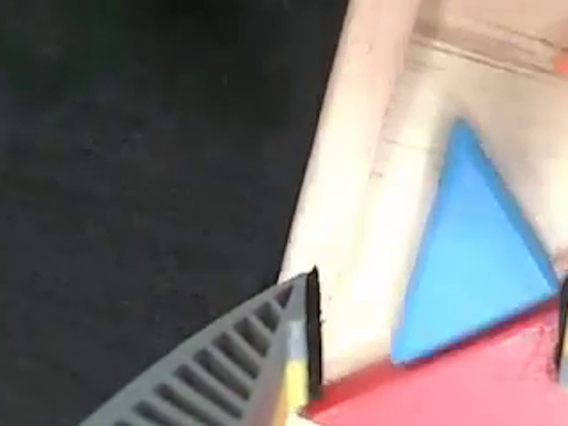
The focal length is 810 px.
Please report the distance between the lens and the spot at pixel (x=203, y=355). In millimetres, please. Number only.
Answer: 107
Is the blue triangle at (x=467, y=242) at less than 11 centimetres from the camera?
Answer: Nope
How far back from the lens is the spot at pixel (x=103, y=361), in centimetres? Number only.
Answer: 16.7
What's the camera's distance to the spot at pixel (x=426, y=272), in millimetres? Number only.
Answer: 139
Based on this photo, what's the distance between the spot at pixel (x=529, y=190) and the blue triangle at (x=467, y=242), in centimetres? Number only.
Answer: 1.4
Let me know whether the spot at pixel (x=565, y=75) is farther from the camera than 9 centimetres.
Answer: Yep
